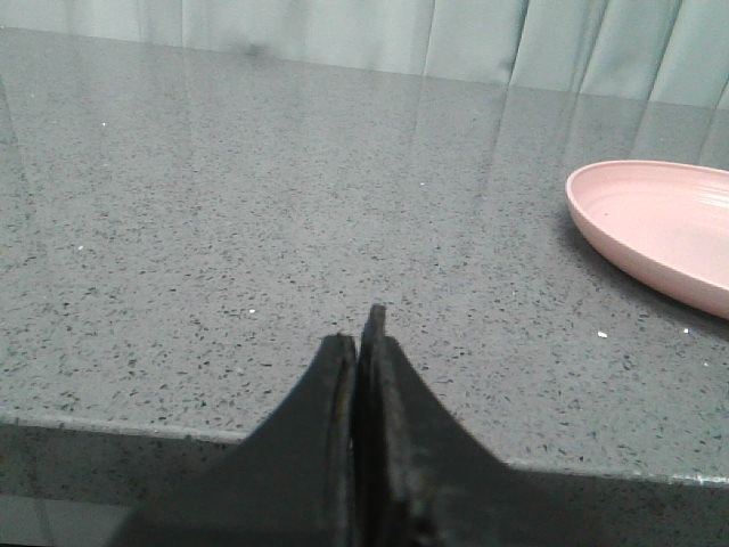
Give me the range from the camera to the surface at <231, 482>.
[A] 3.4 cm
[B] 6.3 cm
[B]

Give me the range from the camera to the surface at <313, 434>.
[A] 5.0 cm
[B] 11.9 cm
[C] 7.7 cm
[C]

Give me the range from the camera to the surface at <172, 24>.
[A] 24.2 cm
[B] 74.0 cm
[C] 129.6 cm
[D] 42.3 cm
[B]

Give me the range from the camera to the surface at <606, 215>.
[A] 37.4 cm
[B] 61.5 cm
[A]

